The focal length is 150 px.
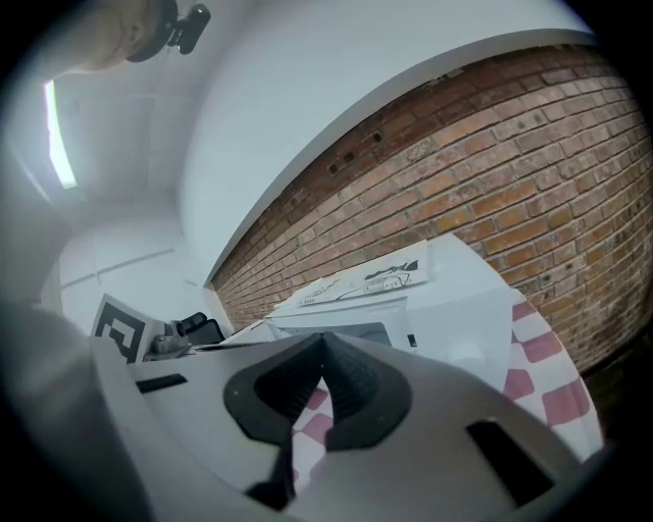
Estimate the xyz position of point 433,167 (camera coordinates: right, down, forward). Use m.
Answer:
(0.320, -0.268, 0.360)

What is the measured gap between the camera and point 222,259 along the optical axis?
121.1 centimetres

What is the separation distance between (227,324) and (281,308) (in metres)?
2.300

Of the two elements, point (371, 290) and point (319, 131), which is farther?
point (319, 131)

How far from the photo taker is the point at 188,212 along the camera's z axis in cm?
143.1

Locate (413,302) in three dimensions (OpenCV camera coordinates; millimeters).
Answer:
(88, 43, 137)

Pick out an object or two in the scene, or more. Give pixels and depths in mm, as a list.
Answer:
- microwave (408,297): 150 mm

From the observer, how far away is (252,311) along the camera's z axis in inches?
52.35

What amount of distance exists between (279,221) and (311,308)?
630 millimetres

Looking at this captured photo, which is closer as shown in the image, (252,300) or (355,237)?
(355,237)

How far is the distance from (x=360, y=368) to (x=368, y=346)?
2.0cm

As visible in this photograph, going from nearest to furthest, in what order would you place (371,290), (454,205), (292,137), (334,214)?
(371,290), (454,205), (292,137), (334,214)

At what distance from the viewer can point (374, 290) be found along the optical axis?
0.623ft

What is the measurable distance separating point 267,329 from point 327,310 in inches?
8.36

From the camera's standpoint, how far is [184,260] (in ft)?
6.046

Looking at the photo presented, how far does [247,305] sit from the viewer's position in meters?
1.363

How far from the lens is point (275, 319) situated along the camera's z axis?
33.6cm

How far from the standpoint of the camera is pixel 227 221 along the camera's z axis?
2.765 feet
